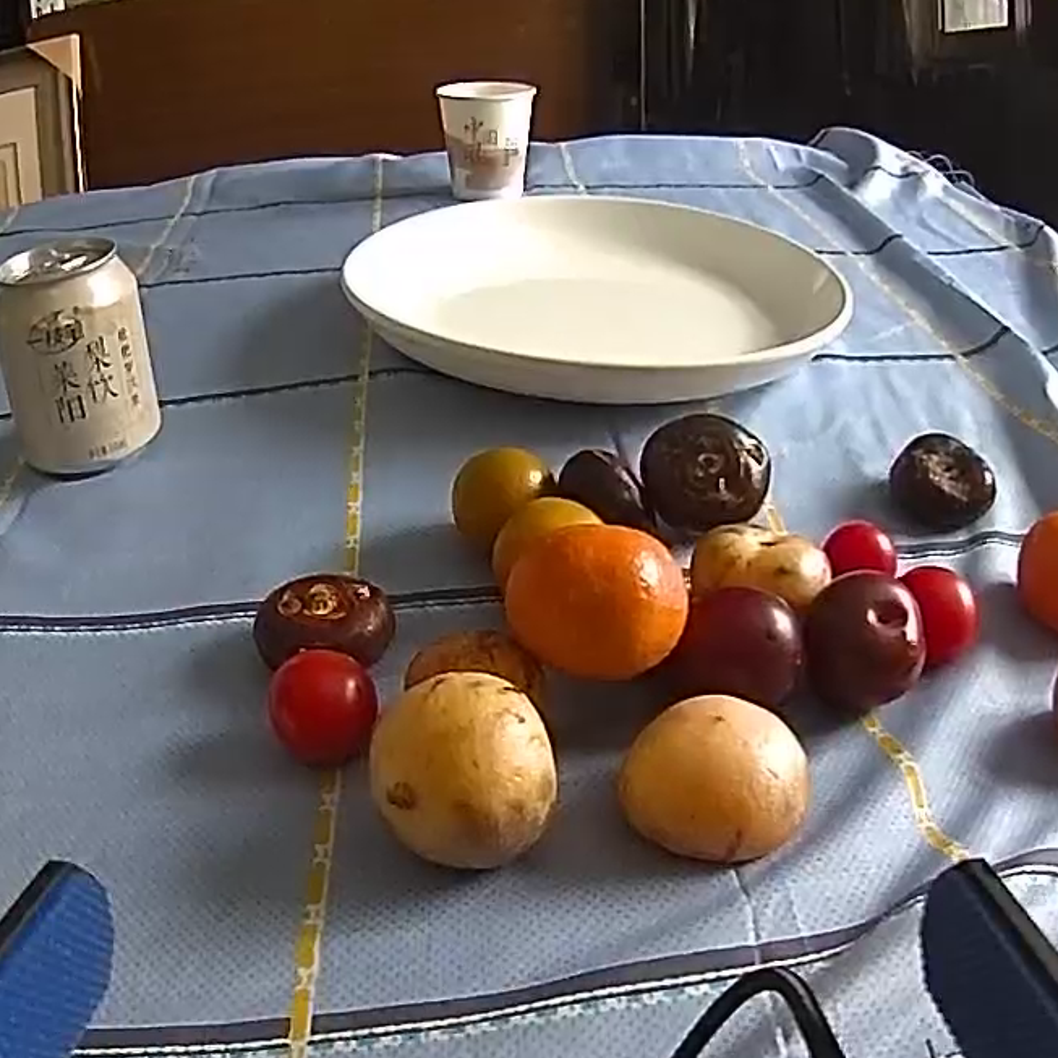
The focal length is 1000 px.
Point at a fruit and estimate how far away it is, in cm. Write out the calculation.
Location: (460, 760)
Endpoints: (461, 673), (461, 867)
Apparent size = 867 - 673 = 194 px
Actual size ~ 4.5 cm
Distance from the camera = focal length * actual size / apparent size = 1000 * 4.5 / 194 = 23.2 cm
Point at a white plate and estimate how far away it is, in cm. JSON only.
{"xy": [605, 300], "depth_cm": 52.2}
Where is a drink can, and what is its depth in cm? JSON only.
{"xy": [73, 350], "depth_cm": 36.0}
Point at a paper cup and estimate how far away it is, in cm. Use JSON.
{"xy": [488, 117], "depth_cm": 65.3}
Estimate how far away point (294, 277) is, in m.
0.575
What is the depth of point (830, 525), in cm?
36.6
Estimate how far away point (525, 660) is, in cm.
26.2
